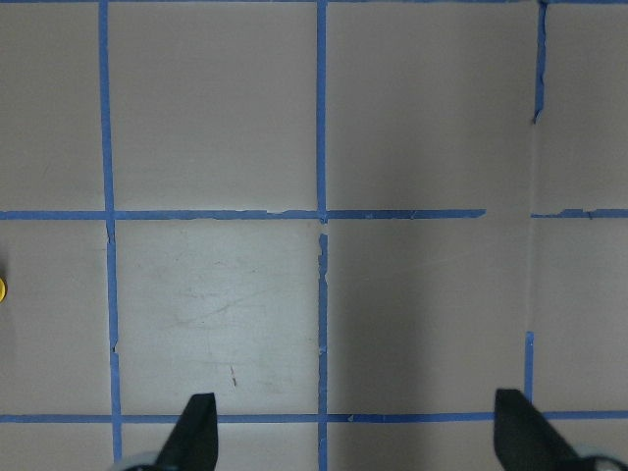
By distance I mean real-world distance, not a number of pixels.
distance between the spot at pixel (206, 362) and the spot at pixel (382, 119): 34.3 centimeters
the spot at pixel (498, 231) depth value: 51.9 centimeters
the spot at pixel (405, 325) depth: 52.7 centimeters
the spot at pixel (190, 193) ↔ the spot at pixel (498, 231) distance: 35.2 centimeters
